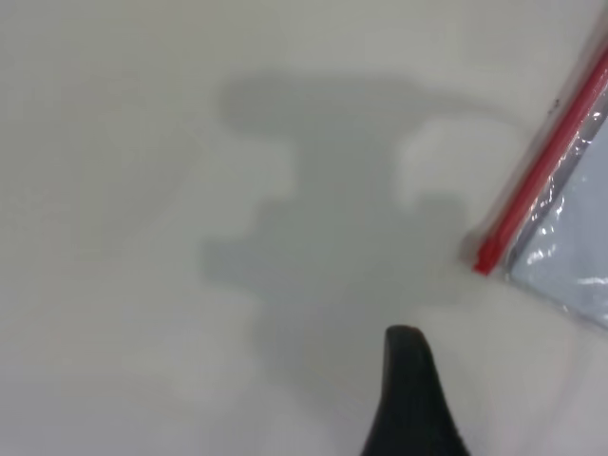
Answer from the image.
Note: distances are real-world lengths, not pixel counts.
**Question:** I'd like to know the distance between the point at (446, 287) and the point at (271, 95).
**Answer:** My estimate is 13.2 cm.

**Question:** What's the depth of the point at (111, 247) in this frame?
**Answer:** Maybe 30.6 cm.

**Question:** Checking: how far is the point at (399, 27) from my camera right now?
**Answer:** 27.7 cm.

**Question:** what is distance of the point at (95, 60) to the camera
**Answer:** 28.8 cm, roughly.

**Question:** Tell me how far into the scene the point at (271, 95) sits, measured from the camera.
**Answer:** Somewhere near 28.7 cm.

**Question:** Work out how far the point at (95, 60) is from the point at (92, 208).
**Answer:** They're about 7.4 cm apart.

